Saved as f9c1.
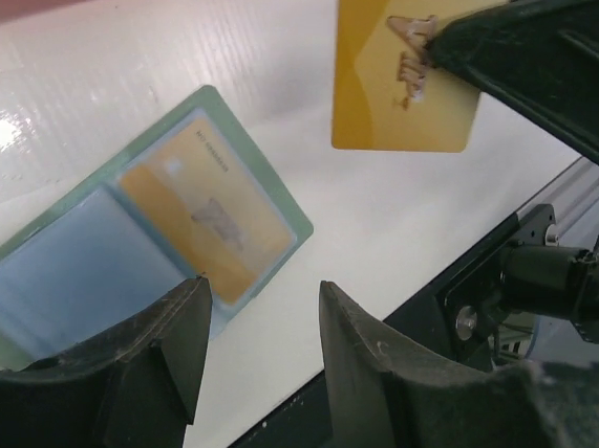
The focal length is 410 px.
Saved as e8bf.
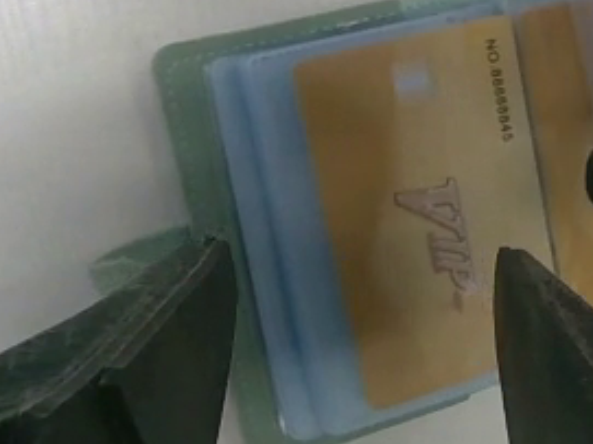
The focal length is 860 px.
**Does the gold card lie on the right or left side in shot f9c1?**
left

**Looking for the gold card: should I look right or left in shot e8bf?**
right

